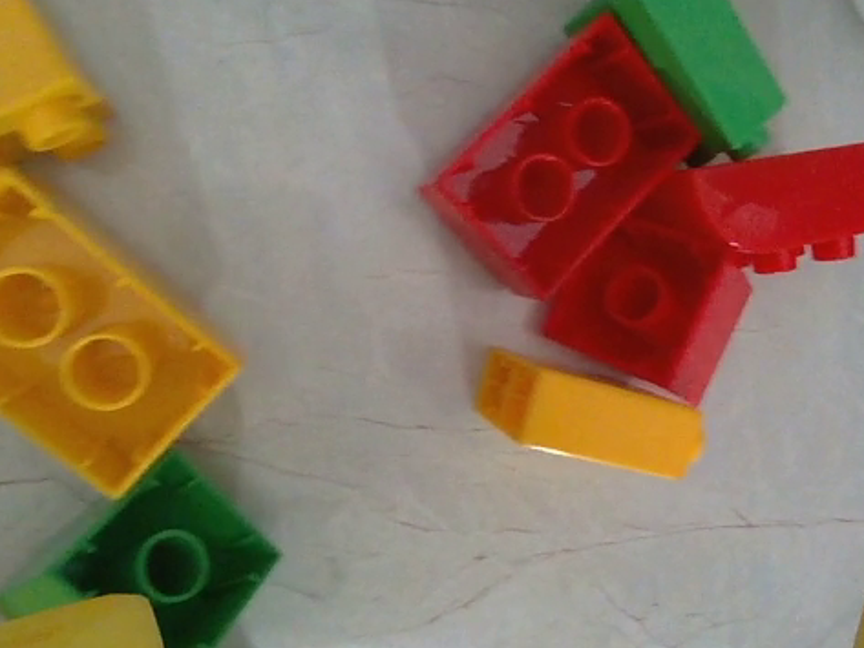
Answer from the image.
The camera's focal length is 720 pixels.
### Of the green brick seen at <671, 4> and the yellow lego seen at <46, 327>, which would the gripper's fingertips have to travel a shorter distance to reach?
yellow lego

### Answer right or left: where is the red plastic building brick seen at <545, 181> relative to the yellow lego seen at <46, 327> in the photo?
right

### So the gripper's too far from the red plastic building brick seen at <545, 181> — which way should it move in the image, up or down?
up

